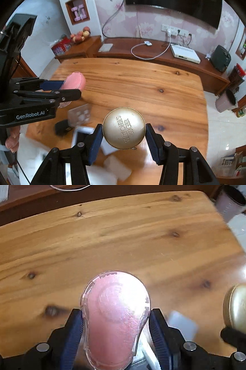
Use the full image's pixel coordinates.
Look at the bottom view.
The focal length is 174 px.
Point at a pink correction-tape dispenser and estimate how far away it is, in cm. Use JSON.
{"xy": [116, 319], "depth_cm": 10.9}
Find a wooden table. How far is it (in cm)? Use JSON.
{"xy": [86, 244], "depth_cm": 28.9}
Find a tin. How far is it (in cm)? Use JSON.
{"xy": [240, 309], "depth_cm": 11.9}
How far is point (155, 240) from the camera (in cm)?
30.7
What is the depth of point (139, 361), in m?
0.193
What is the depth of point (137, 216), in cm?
32.9
